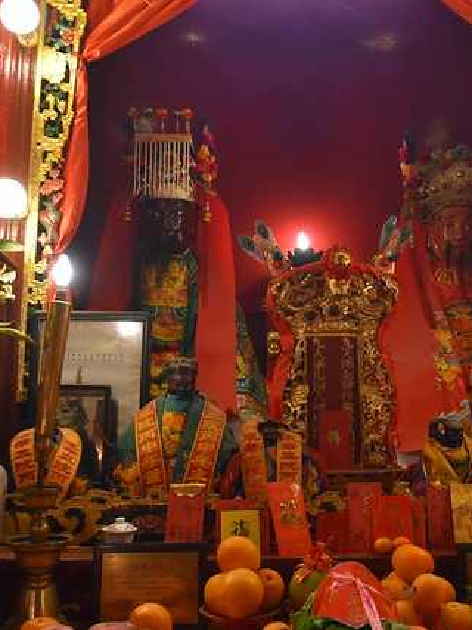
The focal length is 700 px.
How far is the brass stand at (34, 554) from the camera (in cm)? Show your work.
Endpoints: (33, 486), (53, 619)
Physical span ≈ 22.2 cm
Span in the image = √((53 - 33)² + (619 - 486)²) = 134 px
Depth = focal length · physical span / span in the image = 700 · 22.2 / 134 = 116.0 cm
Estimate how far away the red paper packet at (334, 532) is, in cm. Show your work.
Endpoints: (337, 512), (337, 553)
Physical span ≈ 8.9 cm
Span in the image = 553 - 512 = 41 px
Depth = focal length · physical span / span in the image = 700 · 8.9 / 41 = 152.0 cm
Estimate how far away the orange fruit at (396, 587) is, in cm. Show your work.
Endpoints: (386, 576), (406, 597)
Physical span ≈ 5.3 cm
Span in the image = √((406 - 386)² + (597 - 576)²) = 29 px
Depth = focal length · physical span / span in the image = 700 · 5.3 / 29 = 127.9 cm
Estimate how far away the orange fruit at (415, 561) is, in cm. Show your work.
Endpoints: (391, 563), (434, 563)
Physical span ≈ 7.7 cm
Span in the image = 434 - 391 = 43 px
Depth = focal length · physical span / span in the image = 700 · 7.7 / 43 = 125.3 cm
